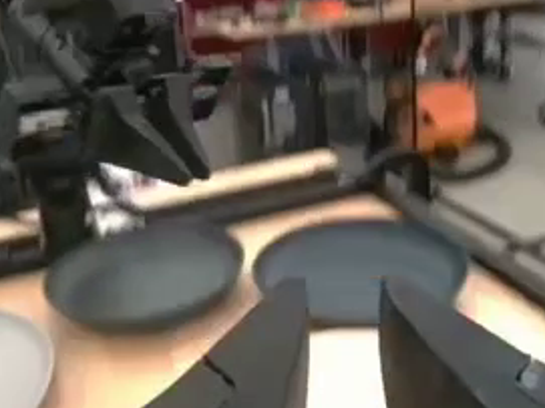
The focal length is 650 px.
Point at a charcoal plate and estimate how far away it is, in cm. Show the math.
Pixel: (143, 272)
Endpoints: (55, 307), (242, 251)
Apparent size = sqrt((242 - 55)^2 + (307 - 251)^2) = 195 px
Actual size: about 17.4 cm
Depth = focal length * actual size / apparent size = 650 * 17.4 / 195 = 58.0 cm
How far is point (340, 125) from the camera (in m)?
2.90
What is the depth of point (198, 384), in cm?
6.8
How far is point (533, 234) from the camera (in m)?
2.28
